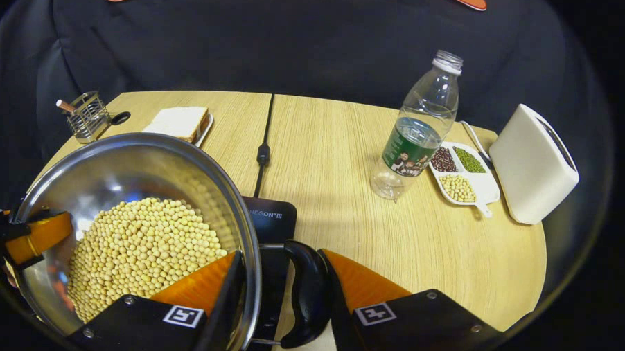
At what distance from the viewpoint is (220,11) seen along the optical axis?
0.30 meters

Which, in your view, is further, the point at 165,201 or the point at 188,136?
the point at 188,136

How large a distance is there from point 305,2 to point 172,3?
0.925 feet

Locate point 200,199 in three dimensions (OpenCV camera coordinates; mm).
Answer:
(-92, 24, 168)

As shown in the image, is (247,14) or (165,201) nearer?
(165,201)

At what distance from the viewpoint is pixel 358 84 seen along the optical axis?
0.49m

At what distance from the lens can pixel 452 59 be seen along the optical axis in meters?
0.15

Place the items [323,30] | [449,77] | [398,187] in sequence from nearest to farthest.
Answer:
[449,77] → [398,187] → [323,30]

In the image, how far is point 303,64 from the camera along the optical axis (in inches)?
17.14

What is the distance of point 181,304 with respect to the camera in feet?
0.22

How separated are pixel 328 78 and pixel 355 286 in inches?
19.37

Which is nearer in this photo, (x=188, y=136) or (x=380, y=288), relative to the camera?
(x=380, y=288)

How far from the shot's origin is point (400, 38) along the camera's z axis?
0.39 metres

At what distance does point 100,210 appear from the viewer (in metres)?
0.15

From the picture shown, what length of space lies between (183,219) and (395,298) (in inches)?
7.14

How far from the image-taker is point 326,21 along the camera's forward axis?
0.36m

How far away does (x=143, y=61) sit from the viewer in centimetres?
34.3

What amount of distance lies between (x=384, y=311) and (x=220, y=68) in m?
0.53

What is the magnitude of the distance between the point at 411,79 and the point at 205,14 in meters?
0.52

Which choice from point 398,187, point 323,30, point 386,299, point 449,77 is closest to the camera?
point 386,299

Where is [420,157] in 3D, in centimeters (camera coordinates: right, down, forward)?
(12.3, -2.0, 23.1)

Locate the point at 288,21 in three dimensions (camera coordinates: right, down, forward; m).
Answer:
(-0.034, -0.356, 0.350)

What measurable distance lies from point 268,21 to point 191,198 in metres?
0.42
